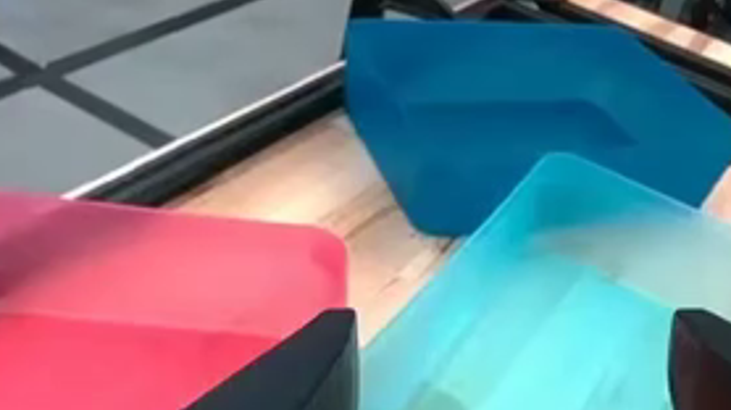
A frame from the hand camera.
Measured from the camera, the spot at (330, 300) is 16.5 inches away.
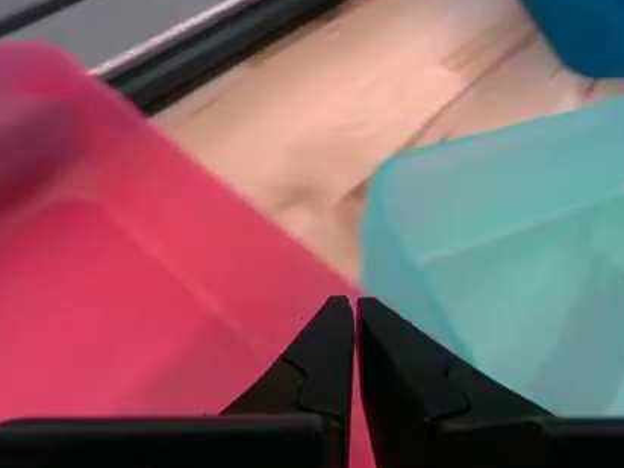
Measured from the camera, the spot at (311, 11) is 11.2 inches away.
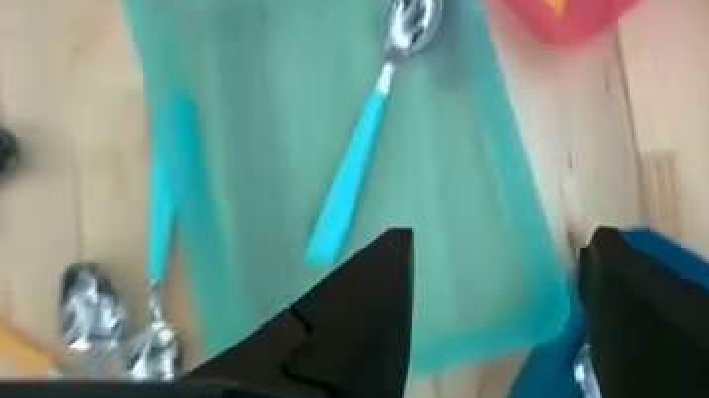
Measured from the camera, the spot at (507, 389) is 15.4 inches away.
